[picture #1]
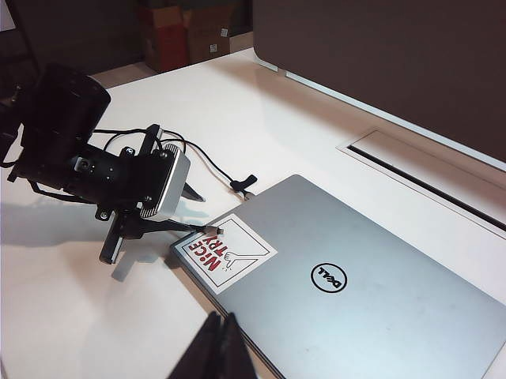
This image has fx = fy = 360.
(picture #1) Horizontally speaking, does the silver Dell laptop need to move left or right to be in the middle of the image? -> left
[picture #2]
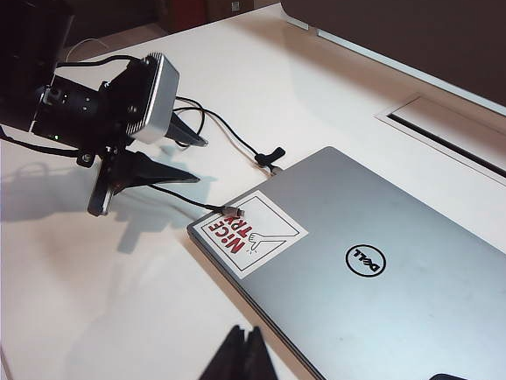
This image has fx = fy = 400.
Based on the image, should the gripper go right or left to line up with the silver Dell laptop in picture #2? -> right
